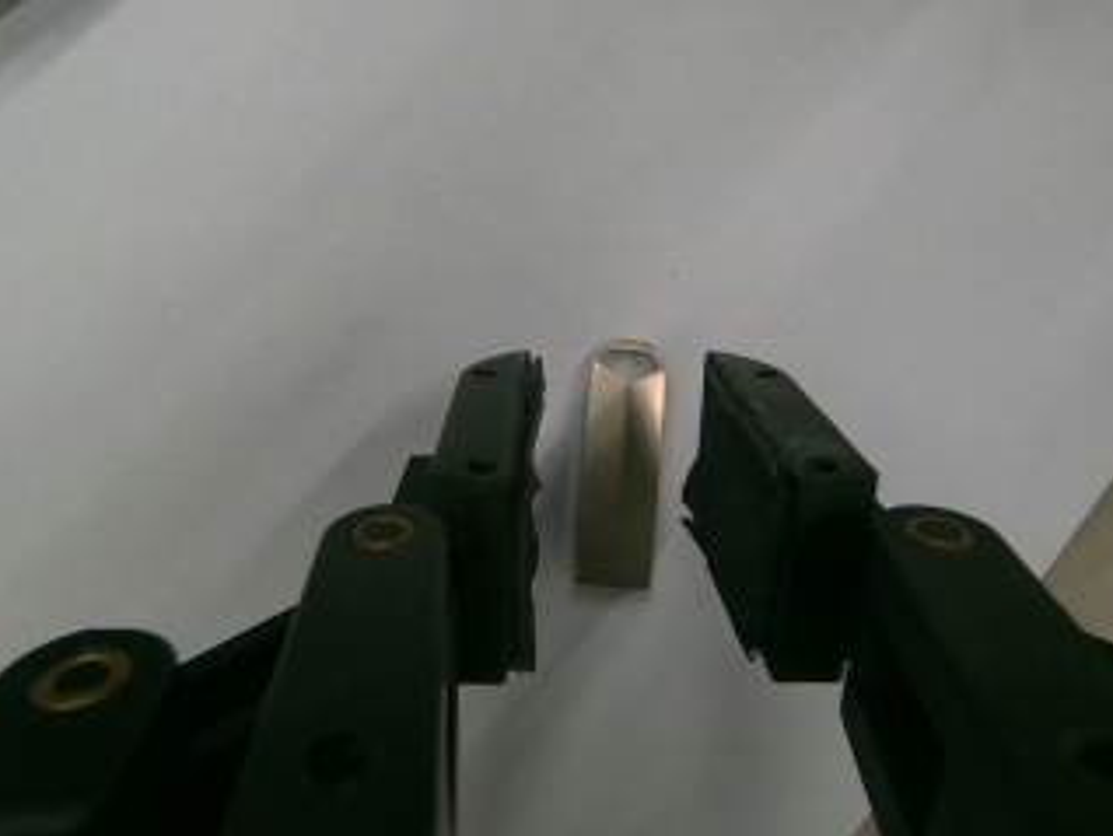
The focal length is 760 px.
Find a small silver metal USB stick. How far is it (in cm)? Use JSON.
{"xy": [621, 463], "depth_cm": 11.8}
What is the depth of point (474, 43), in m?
0.131
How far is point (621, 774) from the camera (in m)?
0.116
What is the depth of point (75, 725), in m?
0.049
